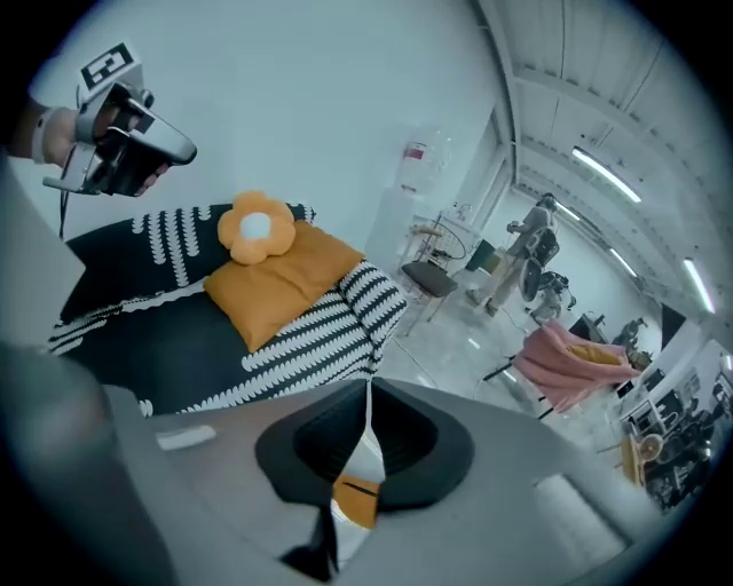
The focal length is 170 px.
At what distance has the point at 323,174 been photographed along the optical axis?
0.769 m

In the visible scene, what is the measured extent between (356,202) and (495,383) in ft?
5.539

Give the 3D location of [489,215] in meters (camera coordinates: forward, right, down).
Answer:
(3.761, 3.258, -2.047)

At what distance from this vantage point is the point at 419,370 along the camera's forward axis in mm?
1026

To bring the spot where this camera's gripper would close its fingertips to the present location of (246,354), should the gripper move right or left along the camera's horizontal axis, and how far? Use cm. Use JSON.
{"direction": "left", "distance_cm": 33.5}

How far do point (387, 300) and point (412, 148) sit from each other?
40.24 inches

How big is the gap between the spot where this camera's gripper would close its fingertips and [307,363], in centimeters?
44.4

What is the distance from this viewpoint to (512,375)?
46.56 inches

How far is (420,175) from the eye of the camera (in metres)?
0.959

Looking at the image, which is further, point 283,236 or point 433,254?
point 433,254

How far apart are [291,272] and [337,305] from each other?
23.5 centimetres

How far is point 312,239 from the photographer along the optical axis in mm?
634

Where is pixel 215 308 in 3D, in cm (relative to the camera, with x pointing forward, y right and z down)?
(47.8, -51.4, 5.3)

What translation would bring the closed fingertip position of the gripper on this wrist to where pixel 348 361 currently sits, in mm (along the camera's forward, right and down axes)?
(459, -53, 180)

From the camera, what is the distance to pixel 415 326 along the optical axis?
1.343 m

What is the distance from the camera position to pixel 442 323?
1495mm

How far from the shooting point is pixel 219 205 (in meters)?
0.519

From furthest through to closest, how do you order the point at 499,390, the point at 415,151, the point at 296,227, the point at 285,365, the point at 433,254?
the point at 433,254 > the point at 499,390 > the point at 415,151 > the point at 296,227 > the point at 285,365

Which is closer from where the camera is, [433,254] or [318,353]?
[318,353]

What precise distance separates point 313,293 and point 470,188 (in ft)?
11.173

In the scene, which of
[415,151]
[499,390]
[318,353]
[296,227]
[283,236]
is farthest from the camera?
[499,390]

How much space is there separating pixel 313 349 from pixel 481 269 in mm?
4004

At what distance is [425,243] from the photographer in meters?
1.259

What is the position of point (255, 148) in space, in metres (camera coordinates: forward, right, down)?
(0.492, -0.437, -0.576)

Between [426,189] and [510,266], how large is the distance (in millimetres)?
1449

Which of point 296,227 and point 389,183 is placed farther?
point 389,183

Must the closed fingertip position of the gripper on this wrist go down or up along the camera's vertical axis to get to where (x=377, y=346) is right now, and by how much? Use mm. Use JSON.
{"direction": "down", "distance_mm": 142}
